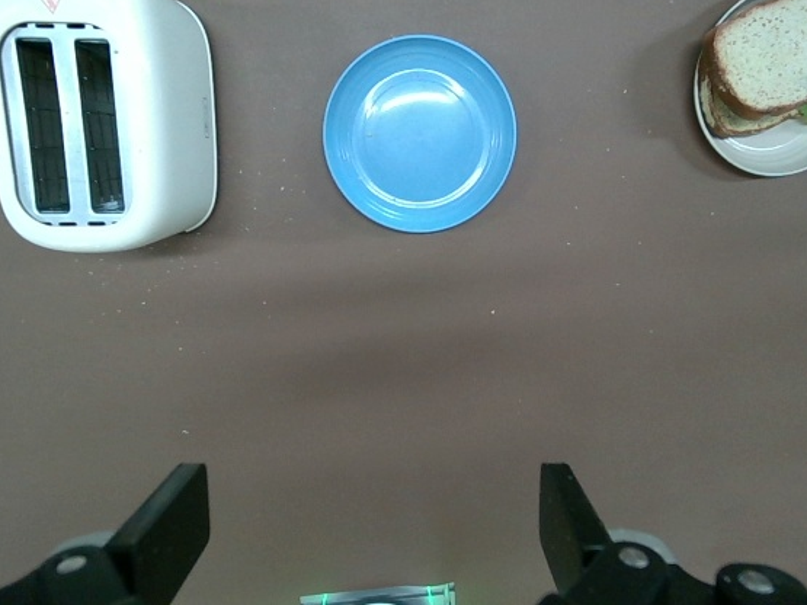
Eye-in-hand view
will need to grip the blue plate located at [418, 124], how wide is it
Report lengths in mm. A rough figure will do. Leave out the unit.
196
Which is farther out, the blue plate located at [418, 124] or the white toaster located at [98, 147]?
blue plate
